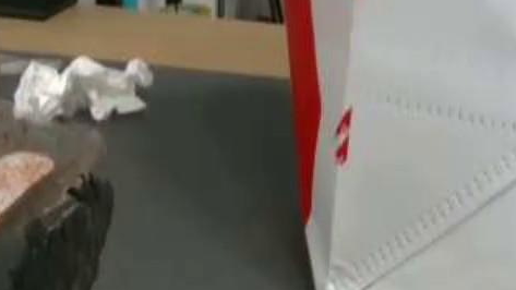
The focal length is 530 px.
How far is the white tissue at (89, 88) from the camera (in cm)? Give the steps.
True span ≈ 12.2 cm
Opposite edges: (15, 91), (147, 86)
Span in pixels = √((147 − 15)² + (91 − 86)²) = 132 px
Distance = focal length × true span / span in pixels = 530 × 12.2 / 132 = 49.0 cm
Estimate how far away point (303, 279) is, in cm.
32.6
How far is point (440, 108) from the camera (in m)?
0.248
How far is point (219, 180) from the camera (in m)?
0.410
